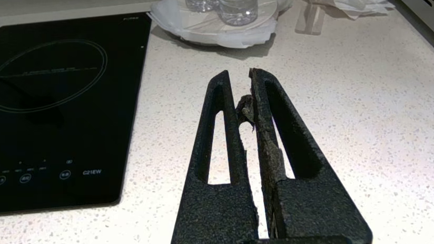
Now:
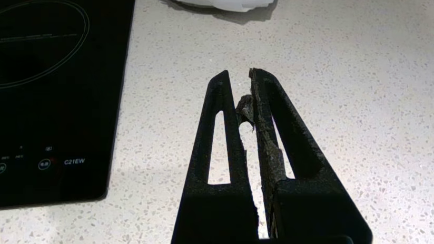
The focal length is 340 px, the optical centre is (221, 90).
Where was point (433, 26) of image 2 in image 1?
[411, 60]
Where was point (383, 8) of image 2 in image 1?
[367, 45]
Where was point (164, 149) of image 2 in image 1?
[172, 162]
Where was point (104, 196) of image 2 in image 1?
[117, 202]
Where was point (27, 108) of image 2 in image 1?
[51, 128]
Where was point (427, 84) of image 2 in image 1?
[406, 107]
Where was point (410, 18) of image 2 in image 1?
[390, 54]
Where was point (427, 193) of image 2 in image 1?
[408, 198]
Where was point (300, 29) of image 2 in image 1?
[293, 63]
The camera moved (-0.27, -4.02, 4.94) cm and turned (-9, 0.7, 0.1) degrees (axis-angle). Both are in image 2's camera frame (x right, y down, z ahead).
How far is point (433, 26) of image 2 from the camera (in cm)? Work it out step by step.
In image 1: (411, 60)
Lens distortion: small
Corrected for the turn = (411, 60) rotated by (9, -0.7, -0.1) degrees = (410, 5)
Disparity in x = 410 − 433 = -23 px
Pixels from centre = 410 − 221 = 189 px
Depth = (focal length × move right − pixels from centre × move ahead) ÷ disparity = (340 × (-0.27) − 189 × 4.94) ÷ (-23) = (-91.8 − 933.66) ÷ (-23) = -1025.46 ÷ (-23) = 44.6 cm
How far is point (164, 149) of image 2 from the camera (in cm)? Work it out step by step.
In image 1: (172, 162)
Lens distortion: small
Corrected for the turn = (172, 162) rotated by (9, -0.7, -0.1) degrees = (169, 108)
Disparity in y = 108 − 149 = -41 px
Pixels from centre = 108 − 90 = 18 px
Depth = (focal length × move down − pixels from centre × move ahead) ÷ disparity = (340 × (-4.02) − 18 × 4.94) ÷ (-41) = (-1366.8 − 88.92) ÷ (-41) = -1455.72 ÷ (-41) = 35.5 cm
